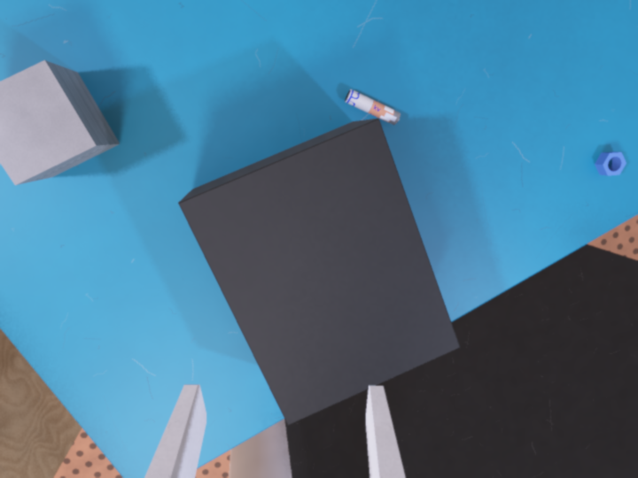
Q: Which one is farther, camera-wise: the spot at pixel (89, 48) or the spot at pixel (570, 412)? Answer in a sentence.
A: It's the spot at pixel (570, 412).
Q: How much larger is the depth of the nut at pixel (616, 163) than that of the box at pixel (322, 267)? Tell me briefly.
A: About 9.5 cm.
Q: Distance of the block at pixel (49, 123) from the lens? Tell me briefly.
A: Depth: 28.8 cm.
